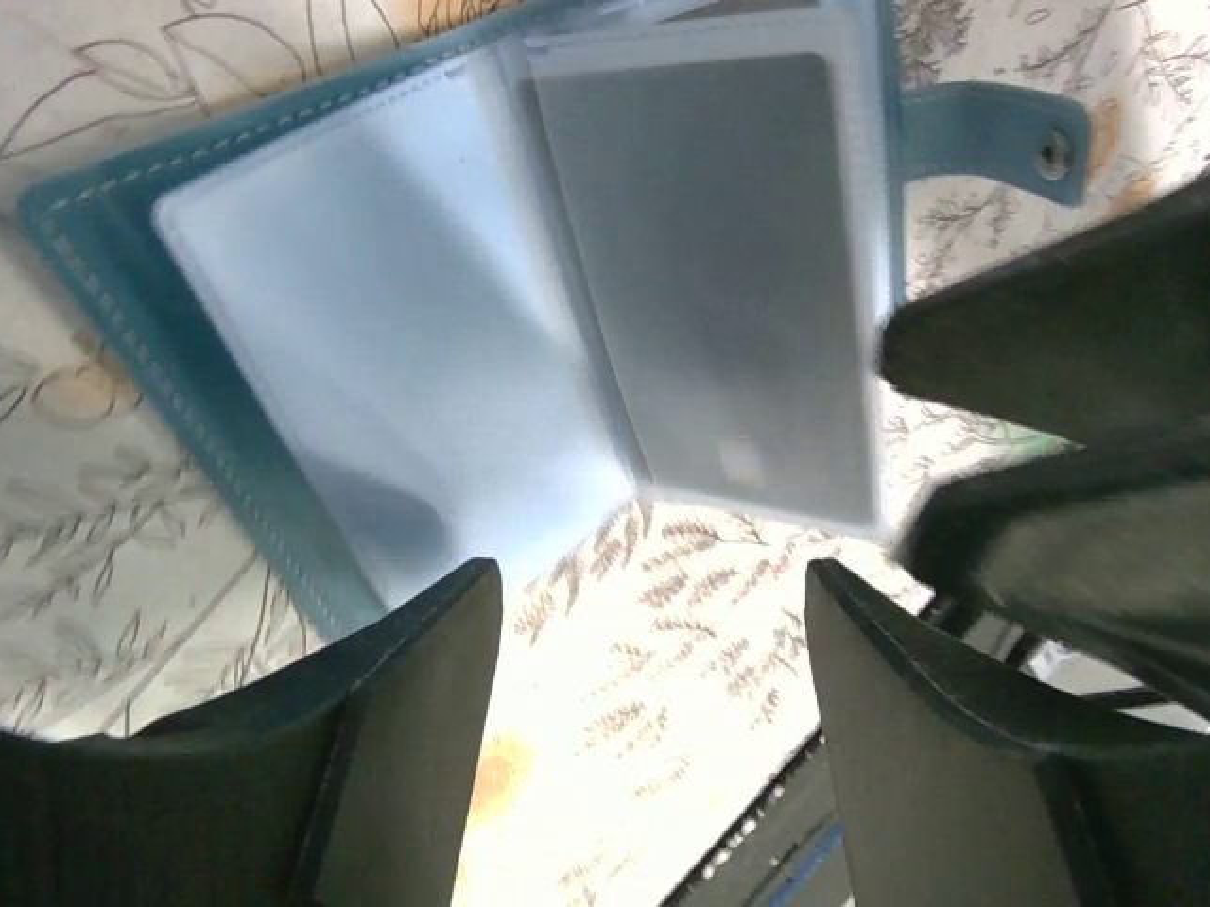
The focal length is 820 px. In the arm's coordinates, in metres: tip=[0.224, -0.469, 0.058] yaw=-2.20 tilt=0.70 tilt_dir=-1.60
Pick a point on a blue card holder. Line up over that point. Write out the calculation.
Blue card holder: pixel (488, 288)
Where the gripper would land: (553, 476)
Error right in the image ≈ -0.012 m
Error up in the image ≈ 0.045 m
Image right, in the arm's axes = (cos(yaw), sin(yaw)) = (cos(-2.20), sin(-2.20)) = (-0.589, -0.808)
Image up, in the arm's axes = (-sin(yaw), cos(yaw)) = (0.808, -0.589)
Move = error right × image right + error up × image up = -0.012 × (-0.589, -0.808) + 0.045 × (0.808, -0.589) = (0.043, -0.017) m
Goal = tip + move = (0.224, -0.469) + (0.043, -0.017) = (0.267, -0.486) m
Distance to move = √(0.043² + (-0.017)²) = 0.046 m
Already lined up (within 0.02 m)? 0.046 ≥ 0.02, so no
